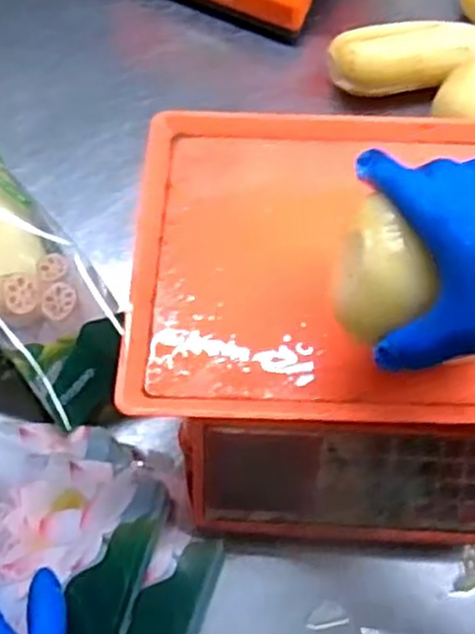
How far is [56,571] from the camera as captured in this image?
507 millimetres

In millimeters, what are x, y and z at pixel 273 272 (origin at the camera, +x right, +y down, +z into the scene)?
(25, -30, 499)

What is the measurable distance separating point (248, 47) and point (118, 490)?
47.2cm

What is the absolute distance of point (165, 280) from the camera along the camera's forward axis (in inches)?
19.51

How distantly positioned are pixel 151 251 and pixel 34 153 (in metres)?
0.27

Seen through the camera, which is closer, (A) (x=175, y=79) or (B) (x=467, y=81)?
(B) (x=467, y=81)

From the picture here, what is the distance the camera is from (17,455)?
0.54 meters

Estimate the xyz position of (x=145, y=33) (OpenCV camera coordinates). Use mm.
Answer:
(-98, -305, 783)

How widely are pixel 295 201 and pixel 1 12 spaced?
48.3 centimetres

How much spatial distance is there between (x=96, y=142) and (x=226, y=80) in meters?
0.15

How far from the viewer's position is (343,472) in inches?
19.30

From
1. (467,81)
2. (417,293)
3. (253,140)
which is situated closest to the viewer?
(417,293)

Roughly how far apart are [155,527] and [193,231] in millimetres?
206

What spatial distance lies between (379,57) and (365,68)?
0.054 ft

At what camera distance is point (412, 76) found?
0.66m

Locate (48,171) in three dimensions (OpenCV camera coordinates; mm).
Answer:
(-176, -137, 697)

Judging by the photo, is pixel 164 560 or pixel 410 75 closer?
pixel 164 560

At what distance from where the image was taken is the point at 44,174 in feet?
2.27

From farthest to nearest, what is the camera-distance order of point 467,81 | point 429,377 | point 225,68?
point 225,68 > point 467,81 > point 429,377

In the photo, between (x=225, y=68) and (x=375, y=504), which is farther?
(x=225, y=68)

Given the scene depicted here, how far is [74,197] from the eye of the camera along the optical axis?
681 mm

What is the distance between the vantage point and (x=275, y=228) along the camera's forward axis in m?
0.52

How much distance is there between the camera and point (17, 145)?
70.9 cm
